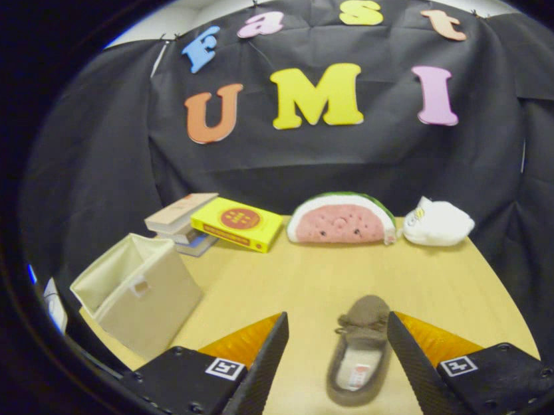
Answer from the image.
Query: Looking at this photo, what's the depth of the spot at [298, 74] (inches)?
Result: 27.9 in
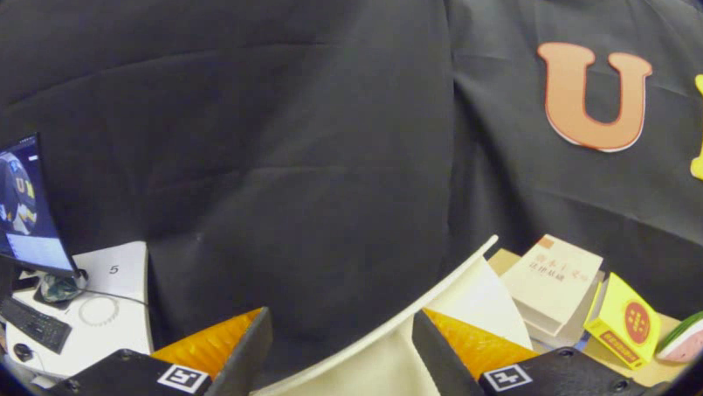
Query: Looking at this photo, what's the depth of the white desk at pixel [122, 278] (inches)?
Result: 20.6 in
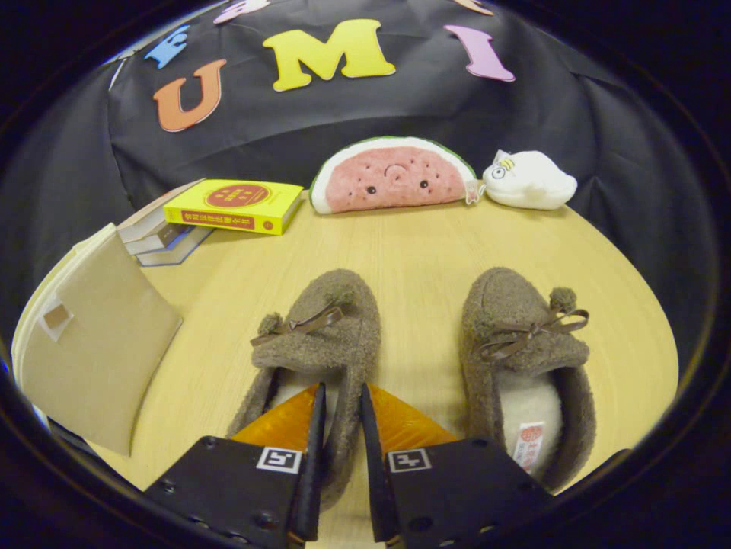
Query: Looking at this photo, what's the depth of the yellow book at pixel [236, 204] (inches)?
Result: 15.5 in
